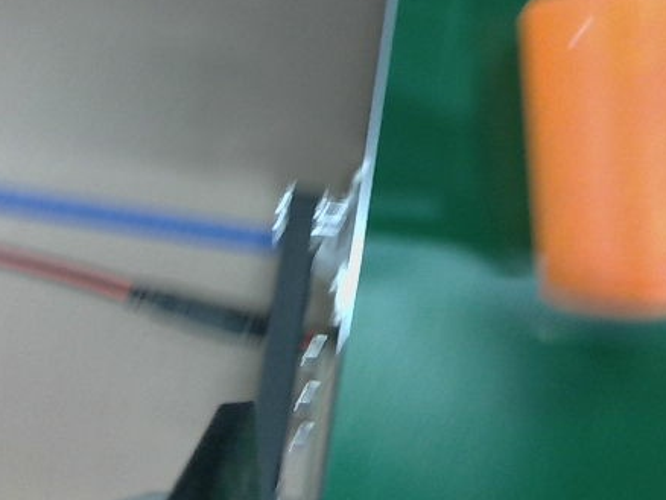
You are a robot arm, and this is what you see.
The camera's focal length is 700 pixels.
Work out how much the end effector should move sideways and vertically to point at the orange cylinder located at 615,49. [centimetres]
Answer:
It needs 3.7 centimetres to the right and 8.3 centimetres up.
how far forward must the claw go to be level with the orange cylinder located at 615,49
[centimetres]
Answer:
Approx. 2.1 centimetres.
